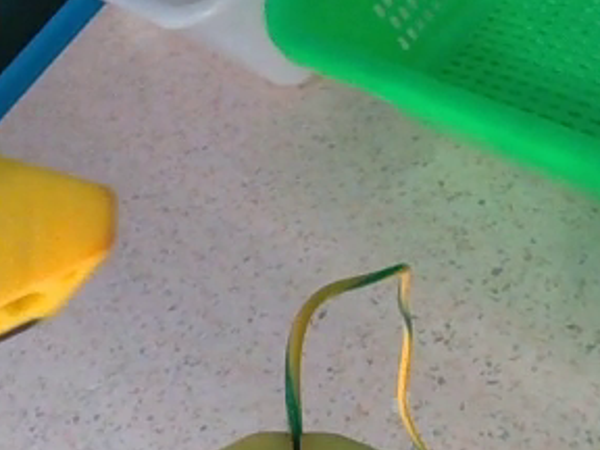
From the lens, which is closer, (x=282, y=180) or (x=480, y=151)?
(x=480, y=151)

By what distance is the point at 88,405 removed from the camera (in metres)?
0.435

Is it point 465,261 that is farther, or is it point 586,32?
point 586,32

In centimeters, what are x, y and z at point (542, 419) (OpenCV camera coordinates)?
(9.2, 7.4, 31.6)

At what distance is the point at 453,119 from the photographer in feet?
0.941

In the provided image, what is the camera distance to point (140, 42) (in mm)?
618

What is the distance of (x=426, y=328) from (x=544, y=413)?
6.5 cm

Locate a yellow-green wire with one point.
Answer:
(298, 336)

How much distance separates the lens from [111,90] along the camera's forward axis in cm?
60.0

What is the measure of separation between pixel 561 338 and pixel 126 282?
0.252 metres

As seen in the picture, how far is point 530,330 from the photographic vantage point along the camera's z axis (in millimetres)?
337

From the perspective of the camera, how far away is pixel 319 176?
0.445m

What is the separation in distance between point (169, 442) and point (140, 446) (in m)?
0.017

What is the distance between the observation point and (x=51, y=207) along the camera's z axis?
18.6cm

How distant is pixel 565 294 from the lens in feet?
1.111

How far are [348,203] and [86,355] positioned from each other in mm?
170

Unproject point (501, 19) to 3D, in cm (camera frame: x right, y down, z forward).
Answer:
(10.8, -11.0, 43.4)

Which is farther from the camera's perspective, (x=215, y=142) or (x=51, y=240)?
(x=215, y=142)
